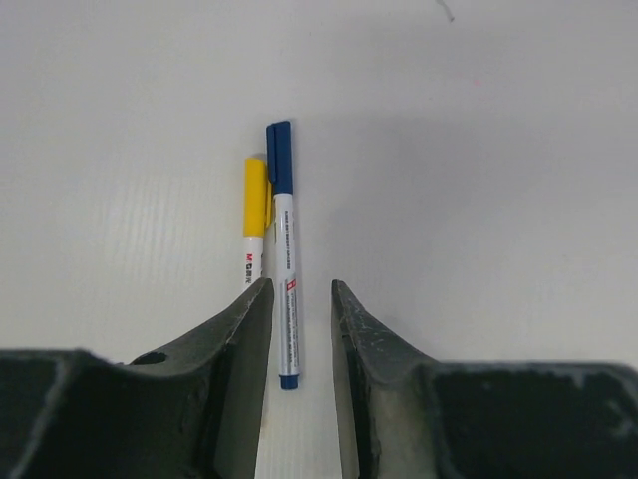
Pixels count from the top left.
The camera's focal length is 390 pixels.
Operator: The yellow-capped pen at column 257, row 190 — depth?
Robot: 20.6 centimetres
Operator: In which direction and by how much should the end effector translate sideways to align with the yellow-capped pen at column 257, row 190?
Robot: left 3.4 centimetres
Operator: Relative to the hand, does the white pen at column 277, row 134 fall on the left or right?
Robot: left
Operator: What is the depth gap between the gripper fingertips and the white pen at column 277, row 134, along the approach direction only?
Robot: 9.8 centimetres
